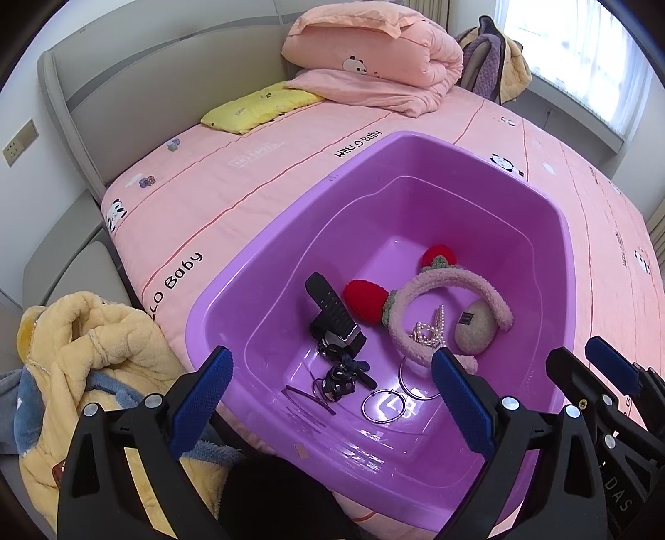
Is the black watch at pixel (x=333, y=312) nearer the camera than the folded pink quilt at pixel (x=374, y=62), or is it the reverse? The black watch.
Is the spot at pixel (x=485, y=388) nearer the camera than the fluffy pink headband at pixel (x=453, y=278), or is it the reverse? The spot at pixel (x=485, y=388).
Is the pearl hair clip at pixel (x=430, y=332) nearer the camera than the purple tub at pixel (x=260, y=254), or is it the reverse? The purple tub.
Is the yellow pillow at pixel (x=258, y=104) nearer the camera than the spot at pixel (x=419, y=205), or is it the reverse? The spot at pixel (x=419, y=205).
